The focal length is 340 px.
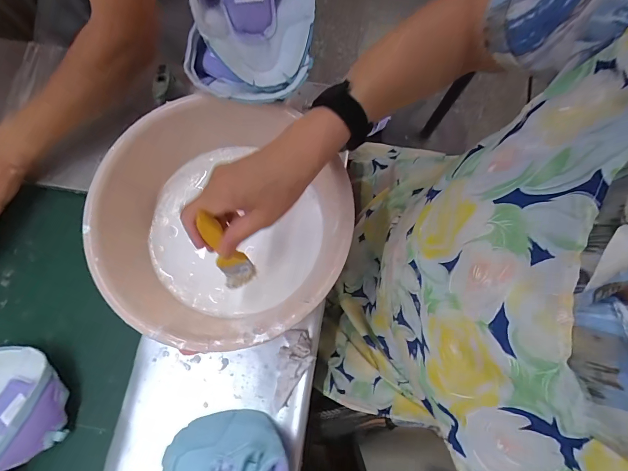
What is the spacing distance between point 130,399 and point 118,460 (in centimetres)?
7.5

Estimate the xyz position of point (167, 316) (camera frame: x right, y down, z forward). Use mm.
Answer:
(-177, 98, 409)

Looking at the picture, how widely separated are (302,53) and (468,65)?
196 mm

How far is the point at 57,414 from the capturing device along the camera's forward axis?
1.544 ft

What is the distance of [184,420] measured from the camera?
467mm

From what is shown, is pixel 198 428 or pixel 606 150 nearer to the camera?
pixel 606 150

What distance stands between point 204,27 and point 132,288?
0.315 meters

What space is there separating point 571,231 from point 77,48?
0.626 metres

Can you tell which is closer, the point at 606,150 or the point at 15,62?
the point at 606,150

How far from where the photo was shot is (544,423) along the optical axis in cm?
19.7

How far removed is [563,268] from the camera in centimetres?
20.3

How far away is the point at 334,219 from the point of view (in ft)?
1.331

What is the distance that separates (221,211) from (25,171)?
0.399 metres

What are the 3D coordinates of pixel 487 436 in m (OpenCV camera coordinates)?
(0.114, 0.132, 0.223)

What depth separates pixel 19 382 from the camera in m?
0.480

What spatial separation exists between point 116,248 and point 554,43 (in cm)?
47.5

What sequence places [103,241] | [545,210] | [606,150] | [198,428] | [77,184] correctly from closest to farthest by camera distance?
1. [606,150]
2. [545,210]
3. [103,241]
4. [198,428]
5. [77,184]

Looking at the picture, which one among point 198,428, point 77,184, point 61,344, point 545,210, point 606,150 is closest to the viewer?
point 606,150

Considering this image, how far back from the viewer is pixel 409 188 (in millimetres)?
496

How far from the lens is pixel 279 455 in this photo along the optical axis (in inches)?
16.54

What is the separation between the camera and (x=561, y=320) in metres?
0.197

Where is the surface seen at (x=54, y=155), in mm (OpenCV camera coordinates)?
(-411, -126, 535)

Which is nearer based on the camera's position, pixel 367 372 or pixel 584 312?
pixel 584 312
